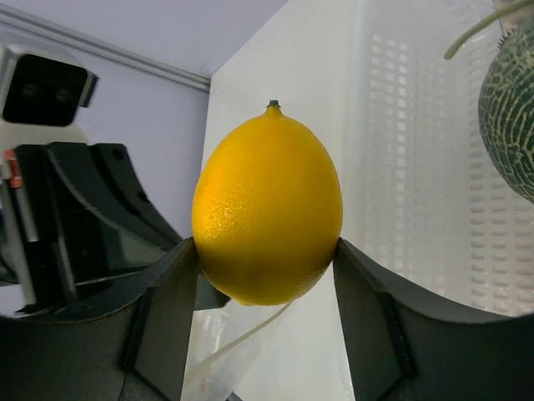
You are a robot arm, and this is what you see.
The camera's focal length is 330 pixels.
What's the actual width across the lemon in cm? A rough figure will do.
Answer:
Around 6 cm
Figure out whether the perforated basket or the lemon is nearer the camera.
Answer:
The lemon
